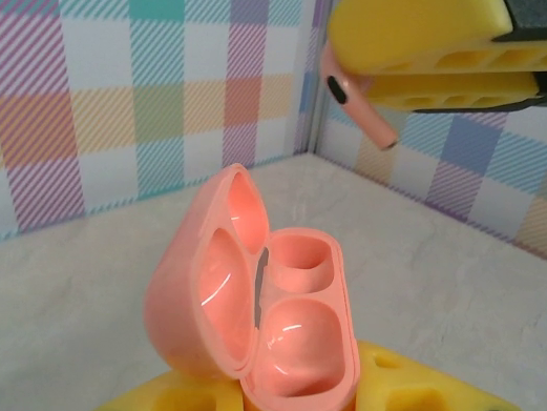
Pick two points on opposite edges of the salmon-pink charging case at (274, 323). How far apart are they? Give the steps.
Actual size ≈ 4.1 cm
Edges: (178, 229), (352, 401)
Apparent size = √((352 − 178)² + (401 − 229)²) = 245 px
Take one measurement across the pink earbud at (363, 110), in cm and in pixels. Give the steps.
Actual size ≈ 2.9 cm
Edges: (321, 56), (391, 147)
Apparent size = √((391 − 321)² + (147 − 56)²) = 115 px
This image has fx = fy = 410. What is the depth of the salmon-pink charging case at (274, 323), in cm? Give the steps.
Distance from the camera = focal length × actual size / apparent size = 410 × 4.1 / 245 = 6.9 cm
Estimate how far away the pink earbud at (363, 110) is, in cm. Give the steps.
Distance from the camera = focal length × actual size / apparent size = 410 × 2.9 / 115 = 10.3 cm
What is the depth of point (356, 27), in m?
0.096
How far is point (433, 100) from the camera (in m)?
0.126
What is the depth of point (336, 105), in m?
0.906
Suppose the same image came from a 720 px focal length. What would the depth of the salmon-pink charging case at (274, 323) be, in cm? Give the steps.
Distance from the camera = focal length × actual size / apparent size = 720 × 4.1 / 245 = 12.0 cm
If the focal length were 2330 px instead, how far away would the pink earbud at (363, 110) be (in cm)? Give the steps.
Distance from the camera = focal length × actual size / apparent size = 2330 × 2.9 / 115 = 58.8 cm
